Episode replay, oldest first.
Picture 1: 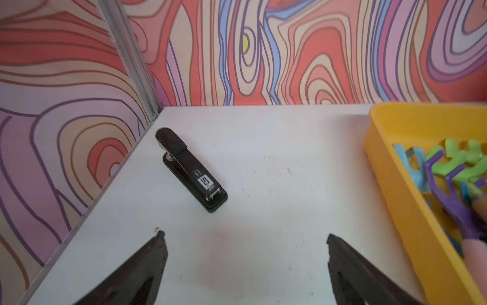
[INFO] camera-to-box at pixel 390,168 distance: 8.8 inches
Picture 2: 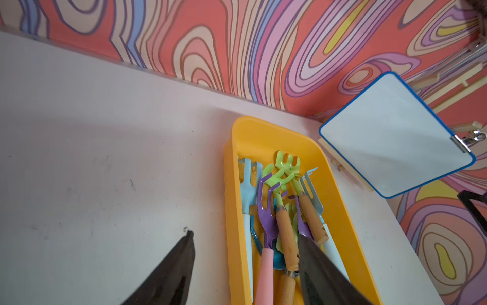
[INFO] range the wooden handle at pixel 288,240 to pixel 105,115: 12.8 inches
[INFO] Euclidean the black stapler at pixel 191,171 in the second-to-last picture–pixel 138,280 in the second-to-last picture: 6.9 inches
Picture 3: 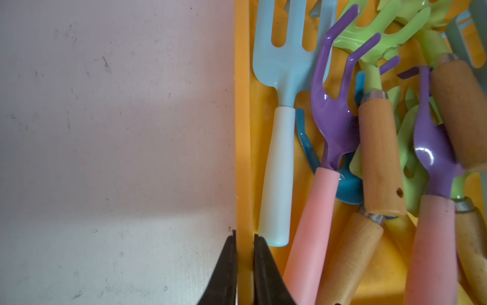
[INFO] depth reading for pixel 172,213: 5.8 inches
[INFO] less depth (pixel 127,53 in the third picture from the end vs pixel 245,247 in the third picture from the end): pixel 245,247 in the third picture from the end
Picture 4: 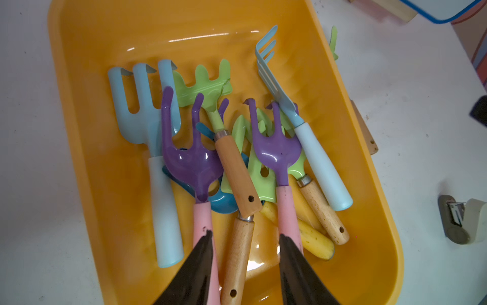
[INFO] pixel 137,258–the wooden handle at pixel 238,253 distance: 3.7 inches
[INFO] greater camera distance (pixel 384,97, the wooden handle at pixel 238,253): pixel 384,97
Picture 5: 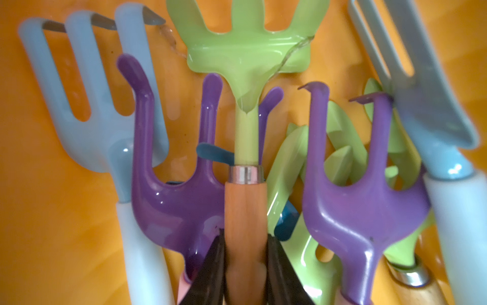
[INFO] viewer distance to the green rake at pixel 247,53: 3.7 inches
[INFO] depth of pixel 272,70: 3.7 inches
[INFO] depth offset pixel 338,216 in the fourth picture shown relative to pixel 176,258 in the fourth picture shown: 2.0 inches
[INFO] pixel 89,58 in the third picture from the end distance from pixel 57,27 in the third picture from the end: 1.6 inches
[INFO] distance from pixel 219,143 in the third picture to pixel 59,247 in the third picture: 6.0 inches
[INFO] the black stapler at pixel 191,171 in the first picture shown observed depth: 9.6 inches
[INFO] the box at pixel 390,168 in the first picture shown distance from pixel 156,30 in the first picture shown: 19.8 inches
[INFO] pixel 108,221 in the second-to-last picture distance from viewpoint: 5.1 inches
